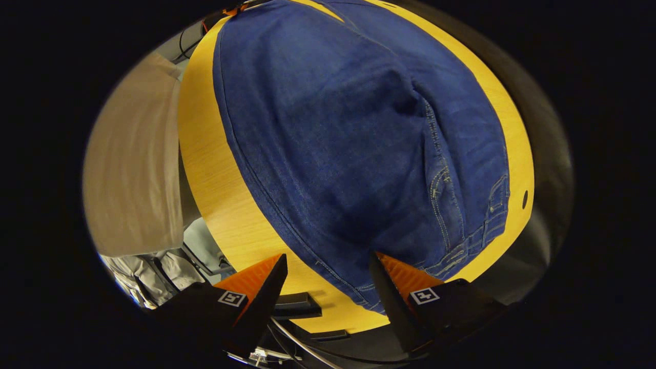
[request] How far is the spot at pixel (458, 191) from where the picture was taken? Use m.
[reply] Approximately 0.135 metres.
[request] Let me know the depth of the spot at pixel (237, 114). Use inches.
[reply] The spot at pixel (237, 114) sits about 4.6 inches away.
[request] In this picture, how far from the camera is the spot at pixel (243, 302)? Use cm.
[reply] Somewhere near 6.1 centimetres.
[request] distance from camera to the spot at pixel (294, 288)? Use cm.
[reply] 15.8 centimetres, roughly.
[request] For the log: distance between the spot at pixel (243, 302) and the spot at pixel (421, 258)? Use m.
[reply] The distance is about 0.169 metres.
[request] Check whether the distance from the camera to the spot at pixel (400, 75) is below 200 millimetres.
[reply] yes
